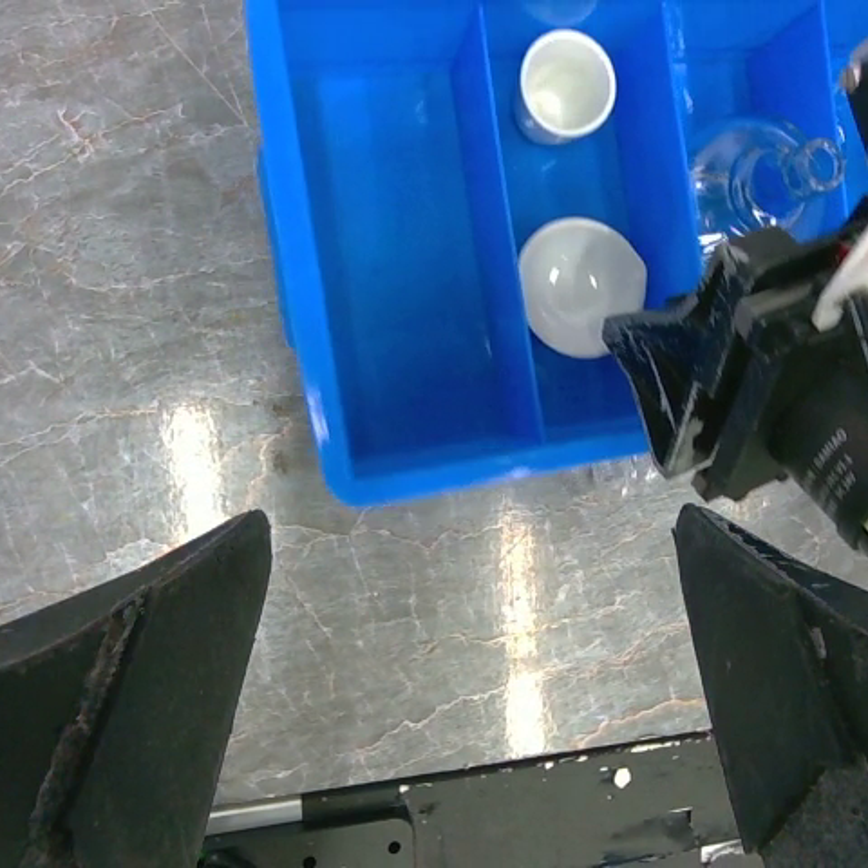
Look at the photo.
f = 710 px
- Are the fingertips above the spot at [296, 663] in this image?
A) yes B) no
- A
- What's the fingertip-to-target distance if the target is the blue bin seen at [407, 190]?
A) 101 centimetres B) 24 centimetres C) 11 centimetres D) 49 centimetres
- B
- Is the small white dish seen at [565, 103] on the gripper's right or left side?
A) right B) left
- A
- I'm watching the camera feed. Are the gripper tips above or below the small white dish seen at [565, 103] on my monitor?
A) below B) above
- A
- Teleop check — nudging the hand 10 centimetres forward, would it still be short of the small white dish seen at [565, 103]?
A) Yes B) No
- A
